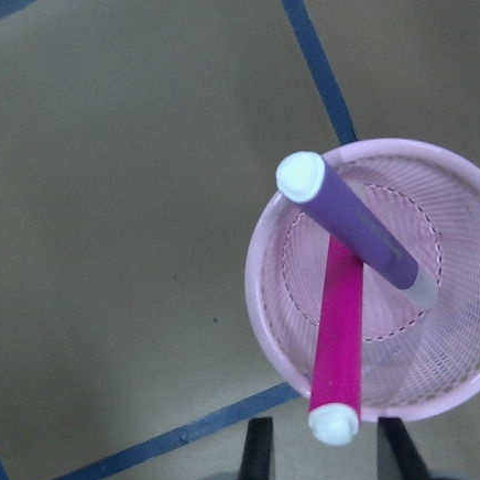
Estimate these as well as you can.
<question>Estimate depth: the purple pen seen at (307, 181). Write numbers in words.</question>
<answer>one hundred forty-one millimetres</answer>
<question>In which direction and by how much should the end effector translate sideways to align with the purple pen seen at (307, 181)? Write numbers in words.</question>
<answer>left six millimetres</answer>
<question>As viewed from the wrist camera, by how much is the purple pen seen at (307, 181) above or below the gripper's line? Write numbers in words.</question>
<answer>up eighty-three millimetres</answer>
